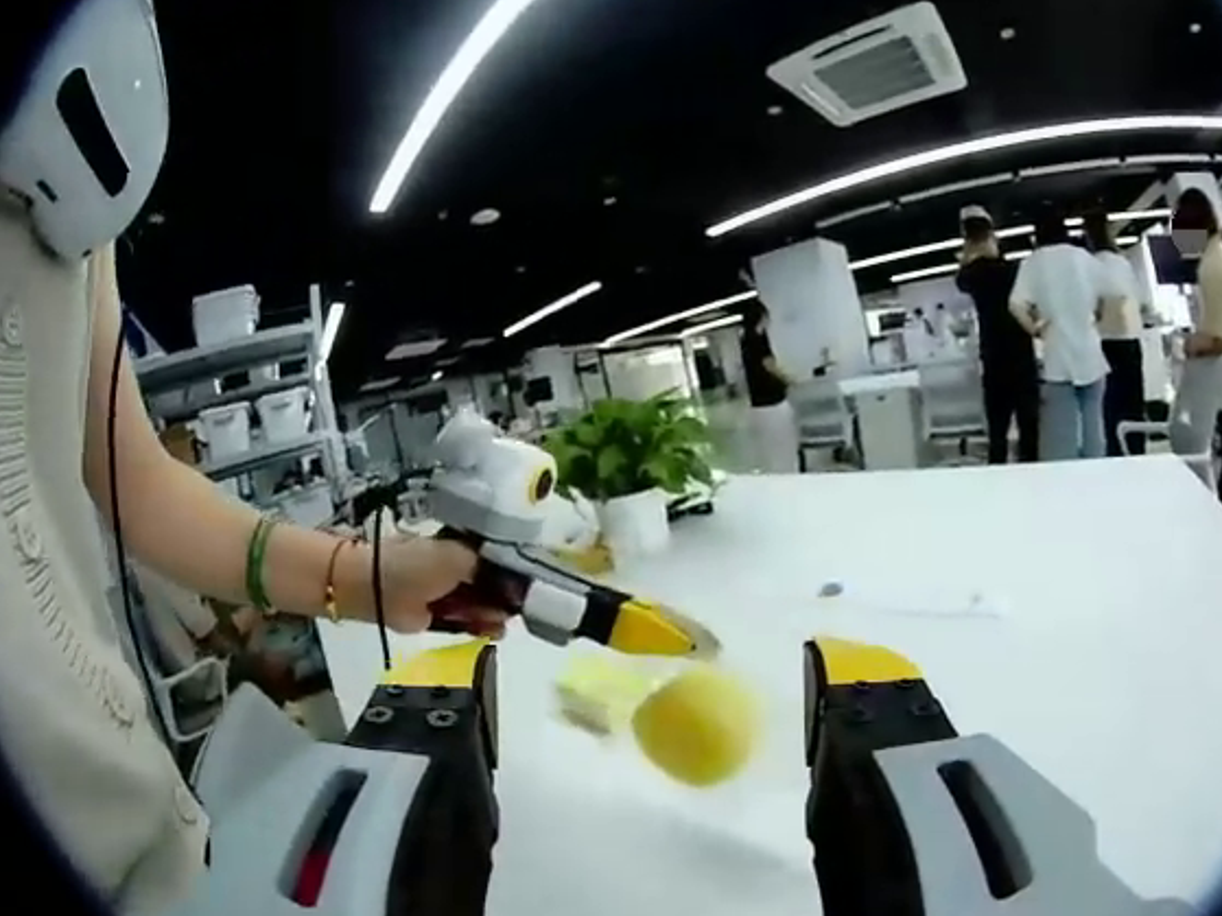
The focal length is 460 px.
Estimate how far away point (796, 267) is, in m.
5.346
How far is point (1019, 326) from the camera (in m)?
1.940
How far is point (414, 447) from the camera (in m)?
5.295
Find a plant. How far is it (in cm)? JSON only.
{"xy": [630, 447], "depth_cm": 87.8}
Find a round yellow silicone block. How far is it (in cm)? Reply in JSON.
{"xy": [698, 726], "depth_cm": 22.6}
